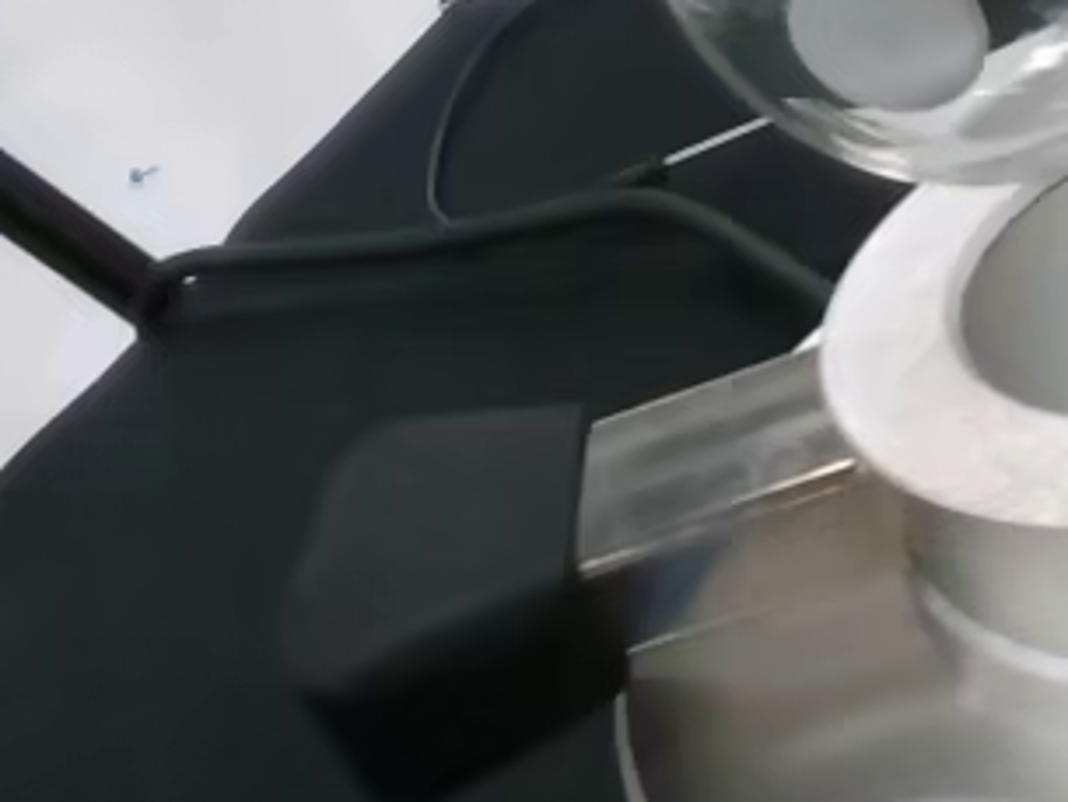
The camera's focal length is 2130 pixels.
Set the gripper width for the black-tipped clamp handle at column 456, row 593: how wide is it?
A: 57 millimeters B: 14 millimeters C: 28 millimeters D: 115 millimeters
C
